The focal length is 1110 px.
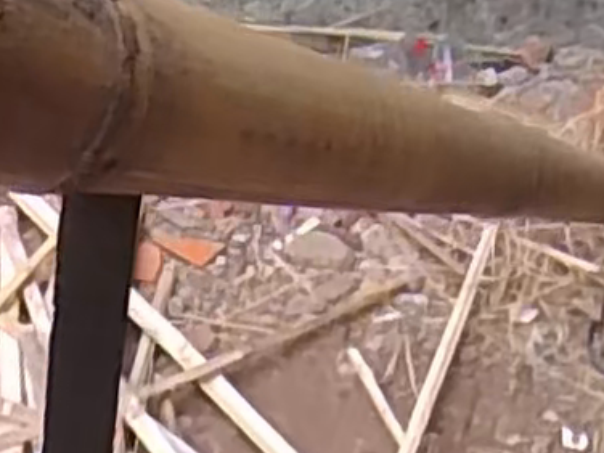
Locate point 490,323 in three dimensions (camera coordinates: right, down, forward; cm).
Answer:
(24.2, 12.5, 144.5)

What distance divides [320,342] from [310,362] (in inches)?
1.39

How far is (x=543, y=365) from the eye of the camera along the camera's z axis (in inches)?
54.99

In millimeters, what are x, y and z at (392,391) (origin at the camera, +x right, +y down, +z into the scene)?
(108, 197, 1343)

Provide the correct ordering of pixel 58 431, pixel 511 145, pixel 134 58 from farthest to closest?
pixel 511 145 > pixel 58 431 > pixel 134 58

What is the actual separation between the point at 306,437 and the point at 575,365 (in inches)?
14.21

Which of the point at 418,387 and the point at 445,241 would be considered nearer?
the point at 418,387

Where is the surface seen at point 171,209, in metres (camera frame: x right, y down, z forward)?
(-0.191, -0.025, 1.608)

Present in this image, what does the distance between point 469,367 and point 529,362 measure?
0.077 metres

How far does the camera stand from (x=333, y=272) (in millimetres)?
1541

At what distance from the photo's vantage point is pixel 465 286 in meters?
1.471

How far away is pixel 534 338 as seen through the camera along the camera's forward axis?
4.681 ft

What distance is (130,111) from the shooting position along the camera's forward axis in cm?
23.9

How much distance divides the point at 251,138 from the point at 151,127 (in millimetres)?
44

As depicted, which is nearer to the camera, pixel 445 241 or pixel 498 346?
pixel 498 346

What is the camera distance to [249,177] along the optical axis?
0.298 m

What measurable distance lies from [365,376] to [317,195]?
3.439ft

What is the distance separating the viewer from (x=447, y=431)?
130.5 cm

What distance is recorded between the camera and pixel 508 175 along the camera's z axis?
0.522m

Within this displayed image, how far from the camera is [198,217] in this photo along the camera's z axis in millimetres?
1608

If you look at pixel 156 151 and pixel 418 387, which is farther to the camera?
pixel 418 387

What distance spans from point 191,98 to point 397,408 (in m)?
1.095

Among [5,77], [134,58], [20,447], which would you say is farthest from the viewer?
[20,447]
